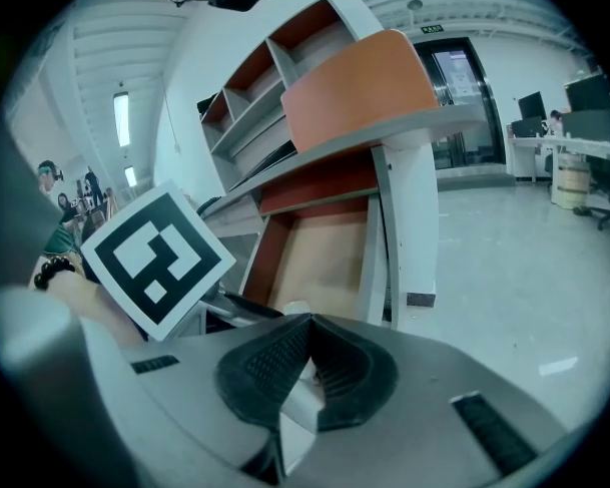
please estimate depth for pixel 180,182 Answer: 152.6 centimeters
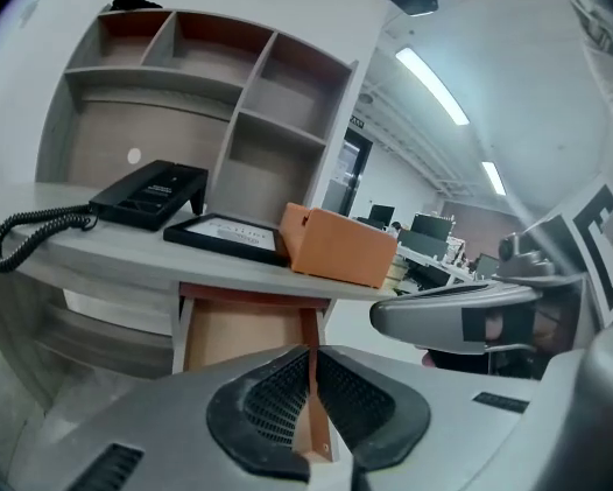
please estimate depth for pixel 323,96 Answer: 51.1 centimeters
